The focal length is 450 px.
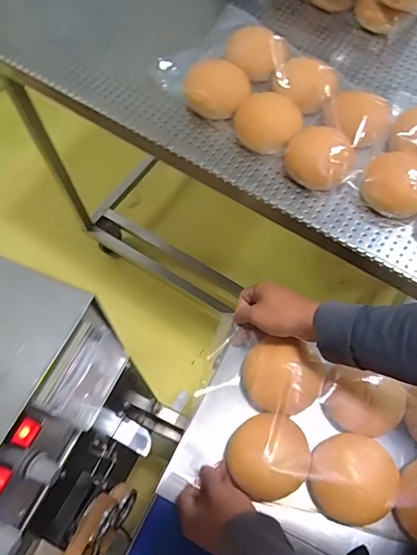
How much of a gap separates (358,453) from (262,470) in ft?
0.367

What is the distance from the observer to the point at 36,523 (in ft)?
1.518

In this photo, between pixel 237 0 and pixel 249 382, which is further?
pixel 237 0

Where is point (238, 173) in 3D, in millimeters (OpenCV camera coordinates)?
(46, -152, 678)

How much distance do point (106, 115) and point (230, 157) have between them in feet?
0.698

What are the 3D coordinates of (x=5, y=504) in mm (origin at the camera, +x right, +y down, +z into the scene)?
(-172, 194, 377)

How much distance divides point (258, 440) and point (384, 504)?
15.9 cm

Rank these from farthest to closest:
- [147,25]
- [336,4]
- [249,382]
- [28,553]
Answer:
[147,25] > [336,4] > [249,382] > [28,553]

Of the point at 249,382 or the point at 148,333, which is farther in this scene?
the point at 148,333

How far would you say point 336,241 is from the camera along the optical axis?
24.81 inches

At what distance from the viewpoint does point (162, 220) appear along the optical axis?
165.7cm

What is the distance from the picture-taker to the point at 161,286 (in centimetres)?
151.8

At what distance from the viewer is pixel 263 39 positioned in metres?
0.730

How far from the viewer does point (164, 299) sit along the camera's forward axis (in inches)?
59.54

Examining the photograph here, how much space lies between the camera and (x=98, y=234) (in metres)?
1.461

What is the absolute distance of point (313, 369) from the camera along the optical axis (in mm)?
538

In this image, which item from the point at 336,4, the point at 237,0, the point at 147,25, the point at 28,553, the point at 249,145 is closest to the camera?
the point at 28,553

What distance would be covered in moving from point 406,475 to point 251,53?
0.660 m

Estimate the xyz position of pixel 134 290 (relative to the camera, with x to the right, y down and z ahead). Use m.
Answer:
(-0.247, 0.051, 1.522)

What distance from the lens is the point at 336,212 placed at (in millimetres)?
640

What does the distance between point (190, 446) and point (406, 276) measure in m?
0.363

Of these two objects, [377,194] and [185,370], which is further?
[185,370]

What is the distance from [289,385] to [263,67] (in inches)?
20.48
